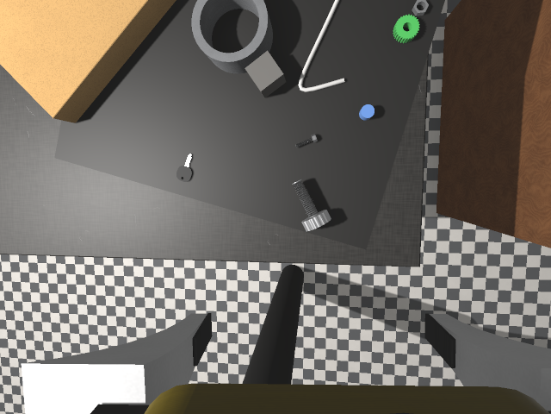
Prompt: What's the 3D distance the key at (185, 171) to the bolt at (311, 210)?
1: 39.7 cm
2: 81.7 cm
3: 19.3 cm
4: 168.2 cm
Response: 3

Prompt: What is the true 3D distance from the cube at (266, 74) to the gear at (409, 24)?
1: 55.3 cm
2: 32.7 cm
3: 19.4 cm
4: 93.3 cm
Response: 3

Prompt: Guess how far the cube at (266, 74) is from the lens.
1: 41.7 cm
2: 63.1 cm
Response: 1

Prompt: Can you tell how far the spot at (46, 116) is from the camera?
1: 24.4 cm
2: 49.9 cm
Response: 2

